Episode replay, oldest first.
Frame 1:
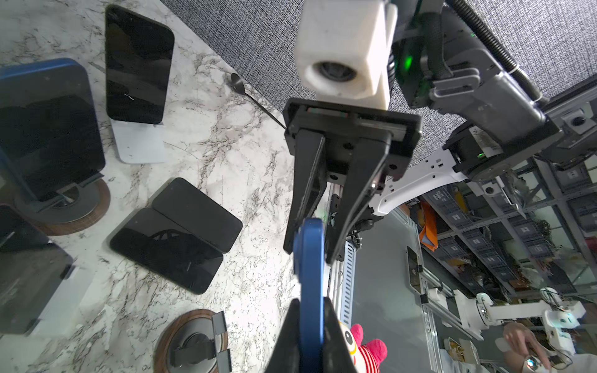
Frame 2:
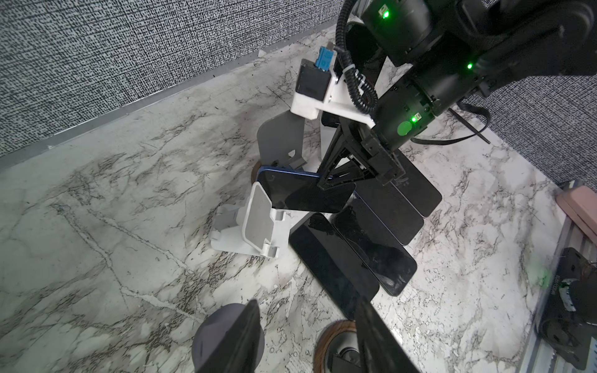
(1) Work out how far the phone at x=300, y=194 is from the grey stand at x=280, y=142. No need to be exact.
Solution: Between the phone at x=300, y=194 and the grey stand at x=280, y=142, the distance is 8 cm.
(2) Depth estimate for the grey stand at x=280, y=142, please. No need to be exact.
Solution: The distance from the camera to the grey stand at x=280, y=142 is 27 cm.
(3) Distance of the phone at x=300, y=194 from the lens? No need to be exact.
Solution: Seen from the camera, the phone at x=300, y=194 lies at a depth of 31 cm.
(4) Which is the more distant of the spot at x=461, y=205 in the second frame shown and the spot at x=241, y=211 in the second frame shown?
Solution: Of the two, the spot at x=461, y=205 in the second frame shown and the spot at x=241, y=211 in the second frame shown, the farther is the spot at x=461, y=205 in the second frame shown.
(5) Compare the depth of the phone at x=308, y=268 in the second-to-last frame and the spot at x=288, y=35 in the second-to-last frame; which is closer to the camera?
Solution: In the comparison between the phone at x=308, y=268 in the second-to-last frame and the spot at x=288, y=35 in the second-to-last frame, the closer to the camera is the phone at x=308, y=268 in the second-to-last frame.
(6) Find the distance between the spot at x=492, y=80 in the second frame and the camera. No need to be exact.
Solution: Seen from the camera, the spot at x=492, y=80 in the second frame lies at a depth of 17 cm.
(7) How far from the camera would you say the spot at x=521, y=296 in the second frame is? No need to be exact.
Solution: From the lens, the spot at x=521, y=296 in the second frame is about 36 cm away.
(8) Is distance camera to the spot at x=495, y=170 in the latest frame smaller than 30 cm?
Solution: No
